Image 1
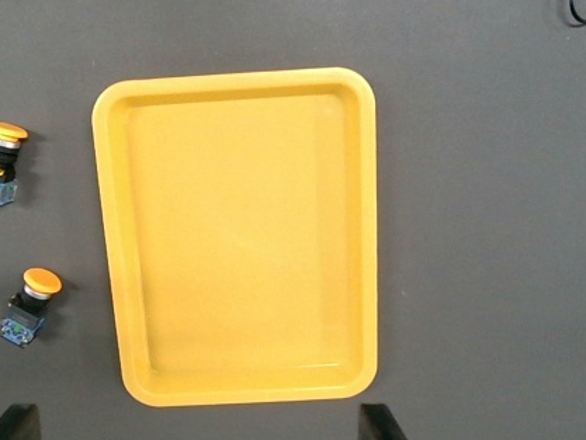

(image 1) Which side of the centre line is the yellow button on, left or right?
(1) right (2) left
2
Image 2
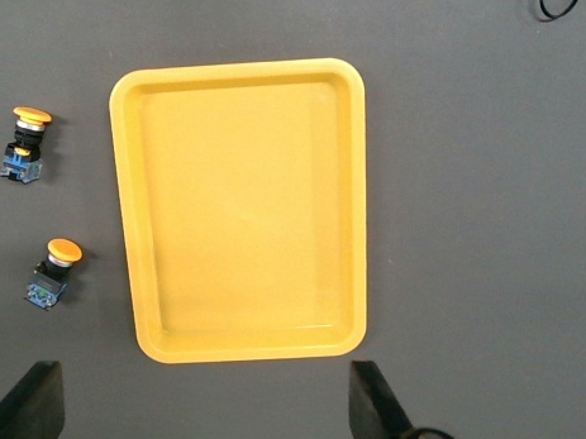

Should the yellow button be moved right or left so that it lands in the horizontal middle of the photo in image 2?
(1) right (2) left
1
